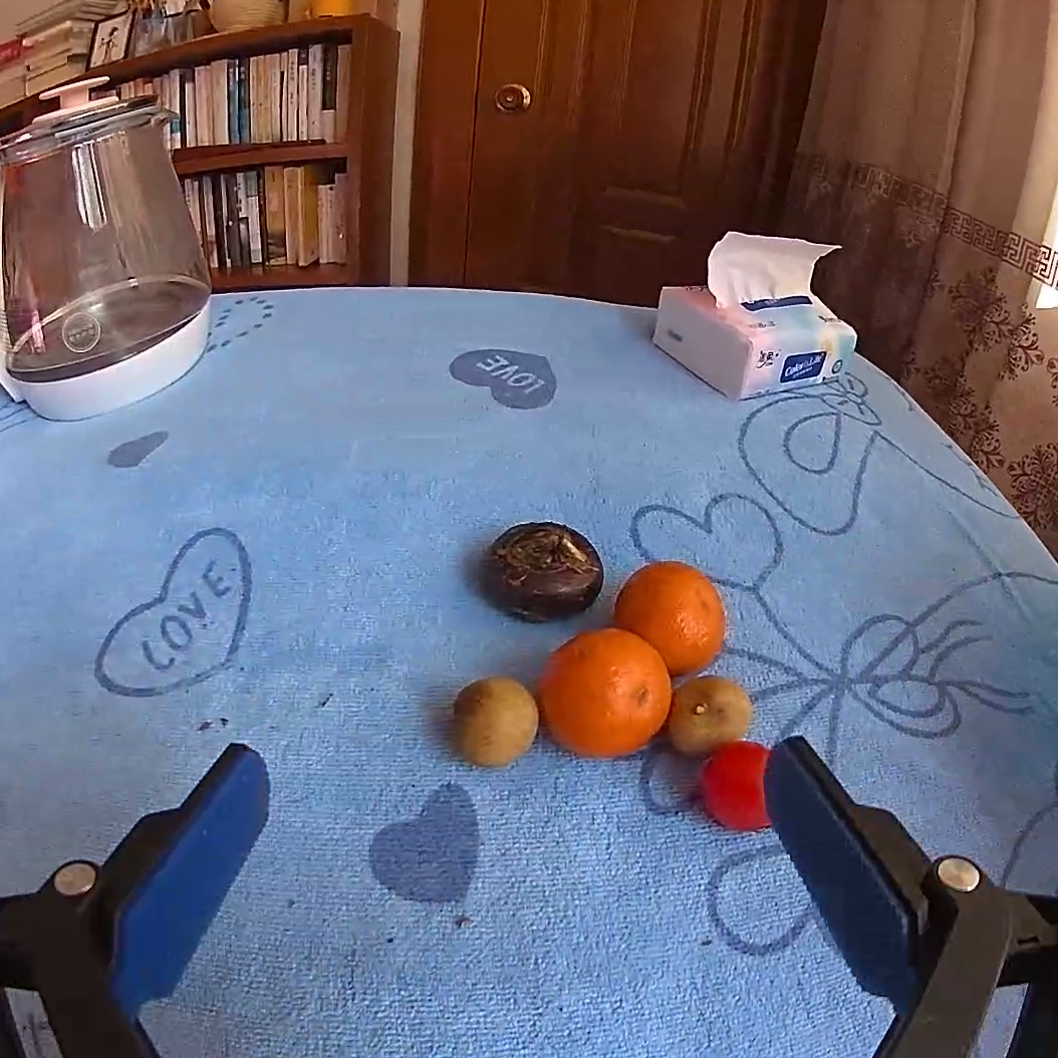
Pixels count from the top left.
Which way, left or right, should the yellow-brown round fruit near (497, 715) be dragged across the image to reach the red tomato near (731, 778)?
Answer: right
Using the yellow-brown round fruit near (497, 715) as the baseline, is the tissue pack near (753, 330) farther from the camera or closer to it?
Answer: farther
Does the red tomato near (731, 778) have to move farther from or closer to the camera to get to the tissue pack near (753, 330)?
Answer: farther
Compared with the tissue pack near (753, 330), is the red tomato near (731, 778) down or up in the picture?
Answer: down
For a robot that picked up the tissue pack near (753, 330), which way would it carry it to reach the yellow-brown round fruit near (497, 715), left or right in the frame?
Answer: left
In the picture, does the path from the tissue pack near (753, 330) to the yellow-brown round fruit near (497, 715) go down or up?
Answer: down
